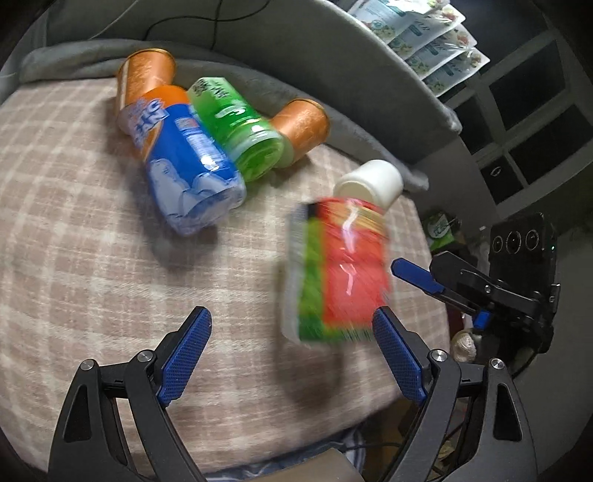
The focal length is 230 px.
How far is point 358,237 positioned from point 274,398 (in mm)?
141

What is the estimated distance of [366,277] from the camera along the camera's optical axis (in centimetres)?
13.9

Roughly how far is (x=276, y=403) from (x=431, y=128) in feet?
1.719

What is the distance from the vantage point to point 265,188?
24.0cm

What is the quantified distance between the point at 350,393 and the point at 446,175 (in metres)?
0.589

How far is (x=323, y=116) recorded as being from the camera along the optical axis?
24.9 centimetres

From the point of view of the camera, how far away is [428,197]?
1.944 feet

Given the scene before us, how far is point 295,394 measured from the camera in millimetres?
164

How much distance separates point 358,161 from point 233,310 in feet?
1.140

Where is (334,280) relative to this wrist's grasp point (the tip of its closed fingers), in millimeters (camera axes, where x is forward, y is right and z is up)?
(6, 26, 14)

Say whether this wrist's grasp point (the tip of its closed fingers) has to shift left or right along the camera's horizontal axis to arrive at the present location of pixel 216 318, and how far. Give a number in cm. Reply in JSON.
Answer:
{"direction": "left", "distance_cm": 5.6}

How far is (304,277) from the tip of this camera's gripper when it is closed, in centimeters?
2.2

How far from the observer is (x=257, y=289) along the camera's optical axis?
0.188 meters

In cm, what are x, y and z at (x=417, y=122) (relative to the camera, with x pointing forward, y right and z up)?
(35.4, 24.8, 24.7)

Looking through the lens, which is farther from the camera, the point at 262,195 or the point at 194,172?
the point at 262,195

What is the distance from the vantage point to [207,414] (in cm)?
12.2

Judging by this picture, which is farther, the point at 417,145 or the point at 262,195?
the point at 417,145

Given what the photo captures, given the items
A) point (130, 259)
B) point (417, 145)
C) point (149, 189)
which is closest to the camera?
point (130, 259)

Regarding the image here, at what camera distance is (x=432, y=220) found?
67.7 centimetres

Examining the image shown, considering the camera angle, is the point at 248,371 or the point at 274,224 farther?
the point at 274,224

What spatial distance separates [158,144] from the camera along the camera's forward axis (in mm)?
130

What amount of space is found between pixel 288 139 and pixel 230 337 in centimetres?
19.1

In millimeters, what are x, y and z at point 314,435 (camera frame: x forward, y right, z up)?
(153, 20, -171)

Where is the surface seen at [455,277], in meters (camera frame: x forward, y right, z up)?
(0.106, 0.094, -0.018)

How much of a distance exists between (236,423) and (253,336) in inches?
2.89

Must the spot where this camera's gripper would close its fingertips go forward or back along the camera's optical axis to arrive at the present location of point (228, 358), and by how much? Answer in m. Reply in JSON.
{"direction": "forward", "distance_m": 0.020}

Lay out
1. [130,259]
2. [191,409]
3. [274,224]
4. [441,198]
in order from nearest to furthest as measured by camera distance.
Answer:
[191,409], [130,259], [274,224], [441,198]
